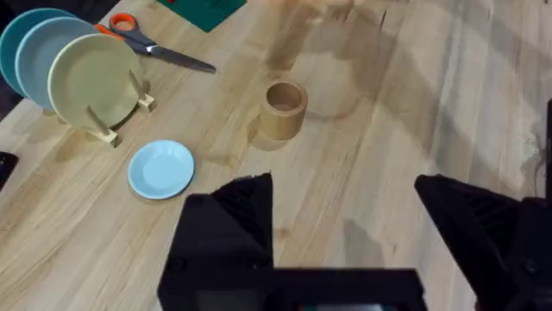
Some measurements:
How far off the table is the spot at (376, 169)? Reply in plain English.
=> It's 0 mm up.
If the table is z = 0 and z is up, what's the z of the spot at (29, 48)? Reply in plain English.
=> Its height is 108 mm.
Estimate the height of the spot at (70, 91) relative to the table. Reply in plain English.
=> Its height is 82 mm.
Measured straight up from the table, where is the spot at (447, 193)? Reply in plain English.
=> Its height is 262 mm.
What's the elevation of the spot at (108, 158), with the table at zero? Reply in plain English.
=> Its height is 0 mm.
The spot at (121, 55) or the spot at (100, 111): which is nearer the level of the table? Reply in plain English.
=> The spot at (100, 111) is lower.
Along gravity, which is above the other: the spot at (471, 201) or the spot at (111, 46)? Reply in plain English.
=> It's the spot at (471, 201).
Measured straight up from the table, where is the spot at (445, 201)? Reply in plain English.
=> It's 262 mm up.
